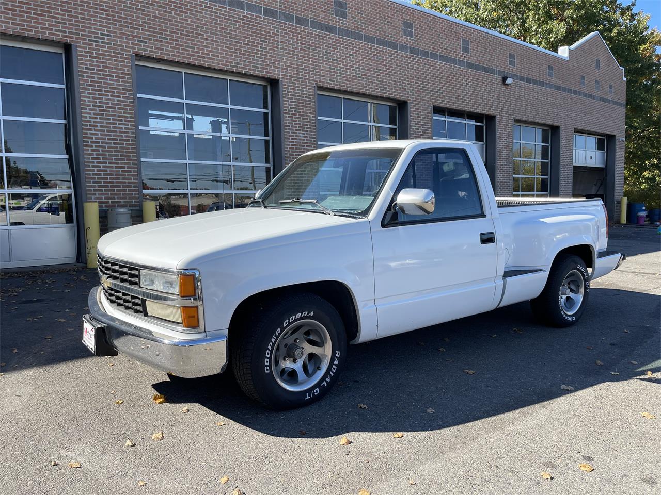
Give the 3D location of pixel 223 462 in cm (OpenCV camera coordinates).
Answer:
(-62, 125, 303)

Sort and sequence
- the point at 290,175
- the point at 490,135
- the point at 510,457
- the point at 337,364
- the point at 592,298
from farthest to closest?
1. the point at 490,135
2. the point at 592,298
3. the point at 290,175
4. the point at 337,364
5. the point at 510,457

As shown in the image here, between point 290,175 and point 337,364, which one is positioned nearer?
point 337,364

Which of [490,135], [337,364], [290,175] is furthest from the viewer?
[490,135]

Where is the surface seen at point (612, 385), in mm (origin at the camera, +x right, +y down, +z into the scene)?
(2266, 1113, 4168)

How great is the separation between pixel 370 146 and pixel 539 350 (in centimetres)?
258

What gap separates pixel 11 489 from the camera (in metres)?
2.77

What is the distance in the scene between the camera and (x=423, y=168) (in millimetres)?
4426

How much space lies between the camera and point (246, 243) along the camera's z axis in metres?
3.35

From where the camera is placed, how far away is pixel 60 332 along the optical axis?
5.71 m

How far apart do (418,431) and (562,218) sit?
3.40 m

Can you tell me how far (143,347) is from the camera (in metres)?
3.30

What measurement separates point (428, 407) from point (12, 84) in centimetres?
985

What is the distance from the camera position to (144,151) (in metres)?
11.2

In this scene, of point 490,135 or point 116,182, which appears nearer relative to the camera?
point 116,182

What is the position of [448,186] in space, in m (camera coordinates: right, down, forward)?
(1.05, -0.54, 4.61)

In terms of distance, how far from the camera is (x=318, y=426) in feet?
11.4

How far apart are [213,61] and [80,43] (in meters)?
2.77

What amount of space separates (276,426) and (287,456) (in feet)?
1.29

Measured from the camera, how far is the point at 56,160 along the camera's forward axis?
33.7 feet

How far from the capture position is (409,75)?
15.8 metres

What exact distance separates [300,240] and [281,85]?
10145 millimetres
